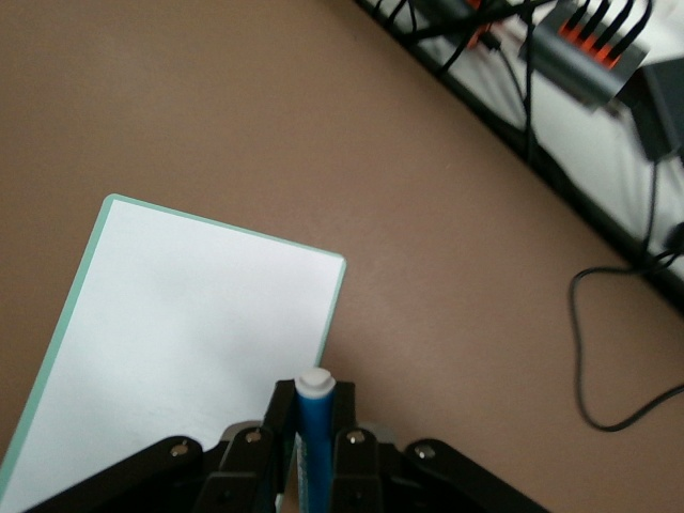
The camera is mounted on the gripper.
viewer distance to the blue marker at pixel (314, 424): 15.0cm
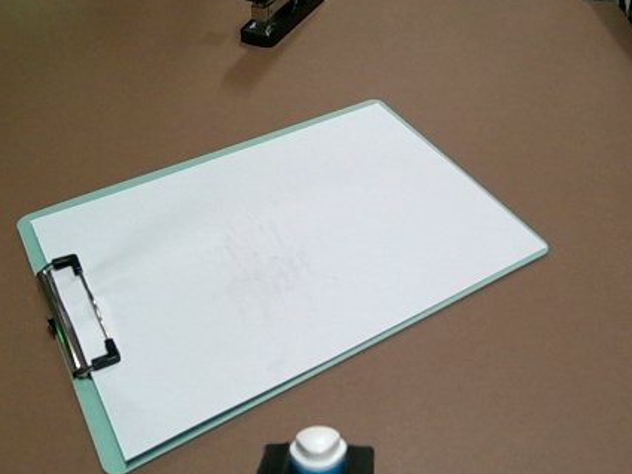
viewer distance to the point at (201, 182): 44.8cm
